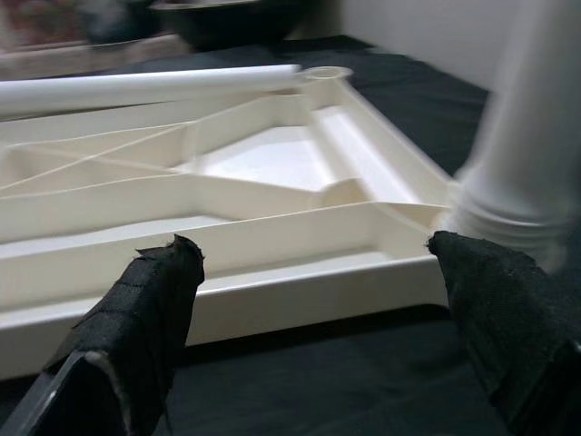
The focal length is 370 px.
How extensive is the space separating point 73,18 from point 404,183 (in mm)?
1146

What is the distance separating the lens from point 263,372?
6.83 inches

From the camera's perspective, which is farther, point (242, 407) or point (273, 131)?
point (273, 131)

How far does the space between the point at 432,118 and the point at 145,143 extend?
312mm

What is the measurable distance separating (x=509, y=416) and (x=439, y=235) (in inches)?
1.77

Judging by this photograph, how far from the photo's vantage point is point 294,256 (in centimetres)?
22.1

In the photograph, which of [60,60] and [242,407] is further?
[60,60]

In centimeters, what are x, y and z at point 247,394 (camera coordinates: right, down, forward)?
(-2.0, 7.9, 16.5)

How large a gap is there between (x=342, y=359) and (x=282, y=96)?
1.070 ft

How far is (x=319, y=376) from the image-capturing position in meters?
0.170

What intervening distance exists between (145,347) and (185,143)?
0.310m

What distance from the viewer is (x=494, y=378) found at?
0.074 metres

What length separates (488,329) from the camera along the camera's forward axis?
77 millimetres

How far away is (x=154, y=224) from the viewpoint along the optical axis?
0.253m

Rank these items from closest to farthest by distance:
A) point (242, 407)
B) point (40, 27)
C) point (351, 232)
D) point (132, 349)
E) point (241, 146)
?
1. point (132, 349)
2. point (242, 407)
3. point (351, 232)
4. point (241, 146)
5. point (40, 27)

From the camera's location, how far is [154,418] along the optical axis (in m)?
0.071

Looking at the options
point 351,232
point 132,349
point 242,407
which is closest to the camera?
point 132,349

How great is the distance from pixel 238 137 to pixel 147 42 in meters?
0.862

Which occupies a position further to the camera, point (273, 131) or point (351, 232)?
point (273, 131)

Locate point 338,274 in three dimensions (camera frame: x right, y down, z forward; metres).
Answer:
(0.022, 0.027, 0.178)

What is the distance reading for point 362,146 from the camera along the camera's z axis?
0.355m

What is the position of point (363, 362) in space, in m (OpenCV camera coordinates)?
(0.034, 0.069, 0.175)

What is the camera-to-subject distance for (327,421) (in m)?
0.154
